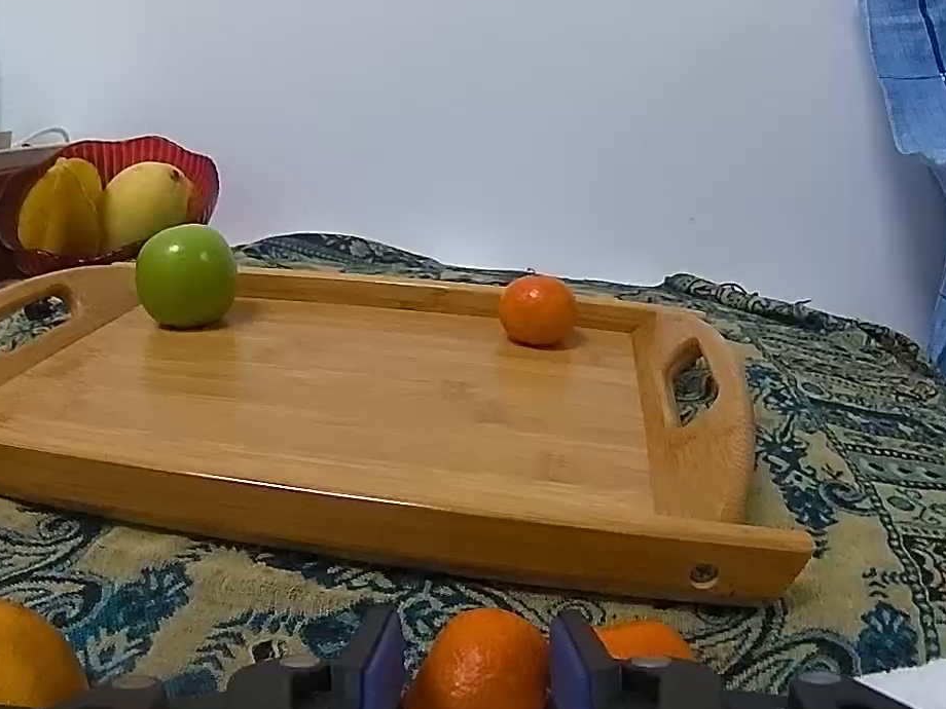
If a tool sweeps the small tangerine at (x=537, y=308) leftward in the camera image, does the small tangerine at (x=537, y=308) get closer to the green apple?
yes

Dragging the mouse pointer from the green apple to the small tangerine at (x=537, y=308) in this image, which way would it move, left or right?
right

